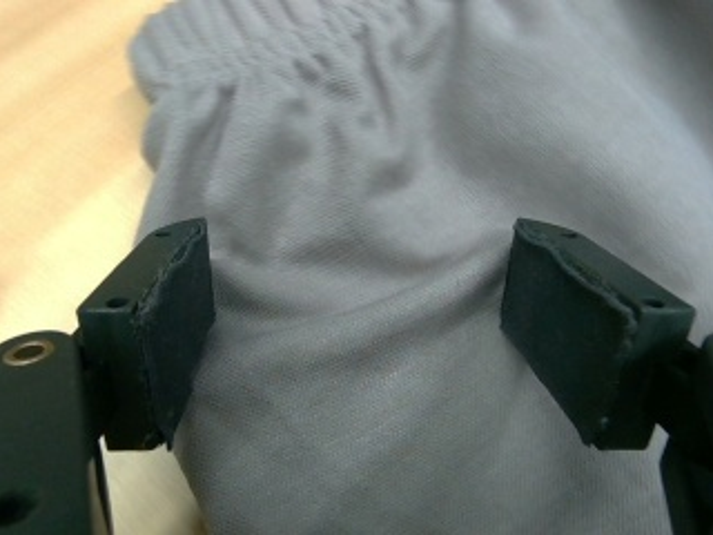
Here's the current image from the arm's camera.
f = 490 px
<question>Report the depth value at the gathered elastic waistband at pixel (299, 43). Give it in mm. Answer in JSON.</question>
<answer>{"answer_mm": 168}</answer>
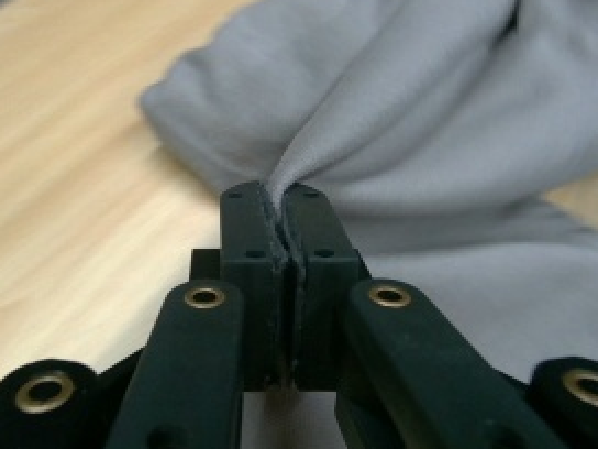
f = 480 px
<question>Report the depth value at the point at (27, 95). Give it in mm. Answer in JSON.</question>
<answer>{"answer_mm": 250}</answer>
